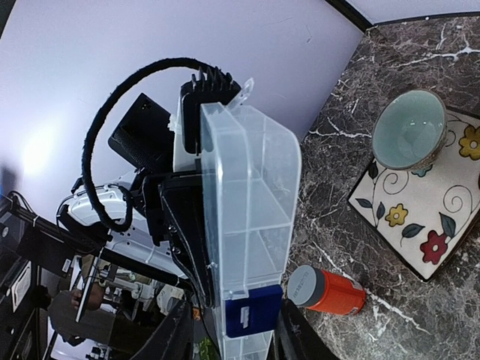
Which side should I shove the square flowered tray at column 422, row 210 from, left or right, so it slides out of the frame across the closer side edge? Answer: left
If this photo were printed mirror-reversed across a two-page spread, which page would the bowl at column 409, row 136 be on, left or right? Answer: left
